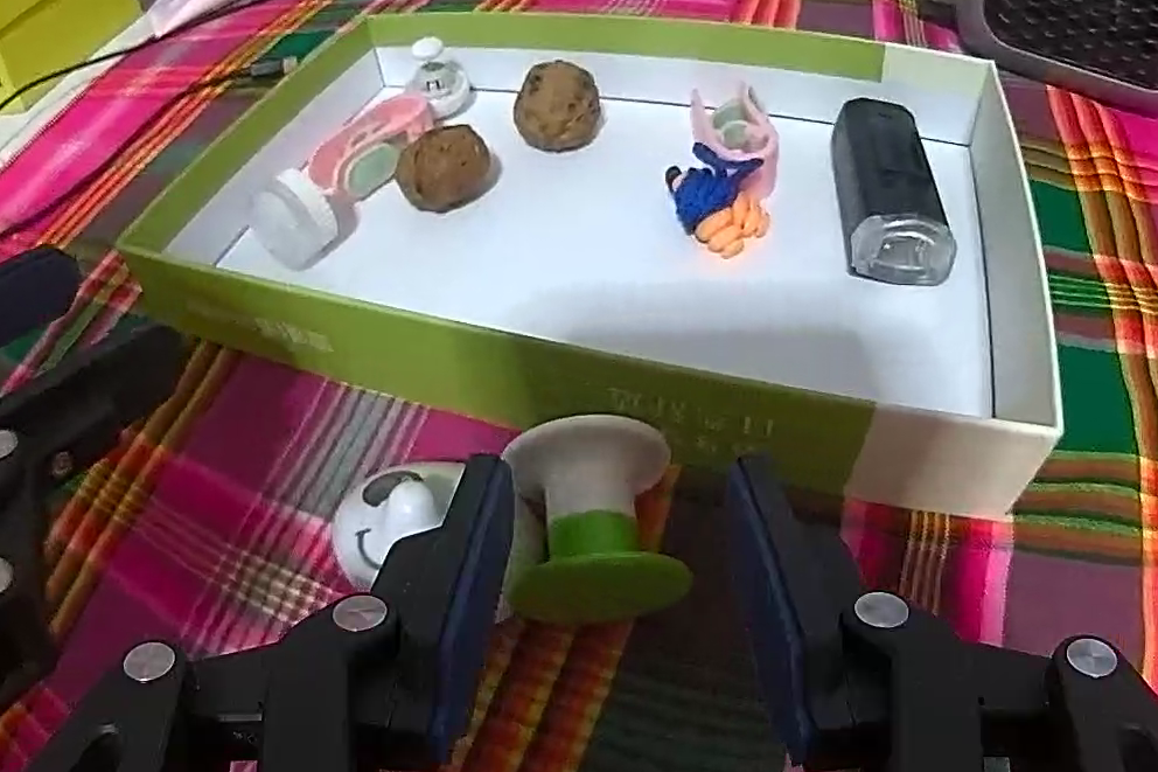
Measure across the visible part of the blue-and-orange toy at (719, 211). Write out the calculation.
True size ≈ 3.0 cm
Endpoints: (711, 148), (725, 257)
Size in pixels = sqrt((725 - 711)^2 + (257 - 148)^2) = 110 px
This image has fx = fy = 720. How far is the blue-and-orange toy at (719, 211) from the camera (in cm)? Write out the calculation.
Distance from the camera = focal length * true size / size in pixels = 720 * 3.0 / 110 = 19.6 cm
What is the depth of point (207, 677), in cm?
6.5
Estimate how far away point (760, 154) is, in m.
0.203
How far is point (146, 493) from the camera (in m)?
0.158
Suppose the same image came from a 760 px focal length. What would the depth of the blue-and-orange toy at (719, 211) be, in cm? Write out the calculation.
Distance from the camera = focal length * true size / size in pixels = 760 * 3.0 / 110 = 20.7 cm
